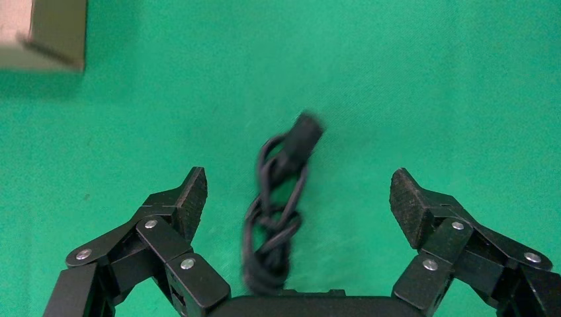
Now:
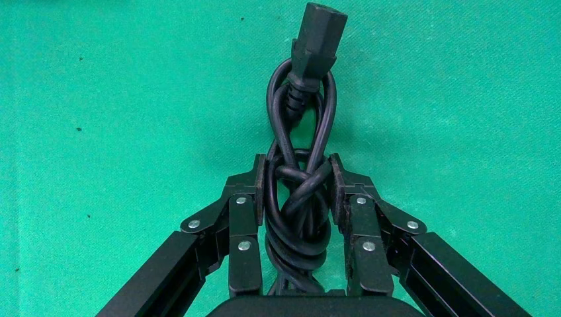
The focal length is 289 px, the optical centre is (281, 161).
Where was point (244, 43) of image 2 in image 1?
[238, 135]
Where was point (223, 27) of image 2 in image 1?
[222, 124]
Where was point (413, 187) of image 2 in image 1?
[368, 237]
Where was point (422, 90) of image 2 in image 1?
[369, 165]
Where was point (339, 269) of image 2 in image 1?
hidden
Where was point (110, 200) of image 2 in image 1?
hidden
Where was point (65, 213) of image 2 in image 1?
hidden
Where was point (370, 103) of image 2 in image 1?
[332, 175]
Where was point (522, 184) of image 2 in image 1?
hidden
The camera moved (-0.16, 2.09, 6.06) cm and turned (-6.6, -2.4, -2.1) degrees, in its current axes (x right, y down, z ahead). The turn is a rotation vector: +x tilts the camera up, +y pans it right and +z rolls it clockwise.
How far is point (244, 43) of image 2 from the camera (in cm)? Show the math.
Match in image 1: (238, 135)
Lens distortion: small
Without the rotation = (238, 135) rotated by (6.6, 2.4, 2.1) degrees = (251, 100)
Parallax in y = 100 - 43 = 57 px
Pixels from centre = 100 - 161 = -61 px
Depth = (focal length * move down - pixels from centre * move ahead) / parallax = (289 * 2.09 - (-61) * 6.06) / 57 = (604.01 - (-369.66)) / 57 = 973.67 / 57 = 17.1 cm
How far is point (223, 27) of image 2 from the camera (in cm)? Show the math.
Match in image 1: (222, 124)
Lens distortion: small
Without the rotation = (222, 124) rotated by (6.6, 2.4, 2.1) degrees = (235, 88)
Parallax in y = 88 - 27 = 61 px
Pixels from centre = 88 - 161 = -73 px
Depth = (focal length * move down - pixels from centre * move ahead) / parallax = (289 * 2.09 - (-73) * 6.06) / 61 = (604.01 - (-442.38)) / 61 = 1046.39 / 61 = 17.2 cm
